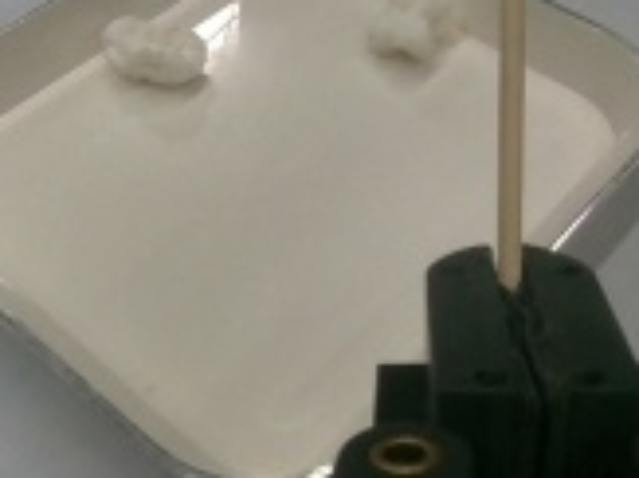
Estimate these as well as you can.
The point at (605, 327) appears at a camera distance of 8.7 centimetres.
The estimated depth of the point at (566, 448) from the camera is 7.5 centimetres.
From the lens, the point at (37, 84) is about 23.9 centimetres away.
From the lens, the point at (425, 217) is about 20.3 centimetres away.
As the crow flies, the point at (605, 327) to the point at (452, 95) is 14.8 centimetres.
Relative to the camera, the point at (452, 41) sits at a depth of 23.8 centimetres.
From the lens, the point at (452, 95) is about 22.7 centimetres away.
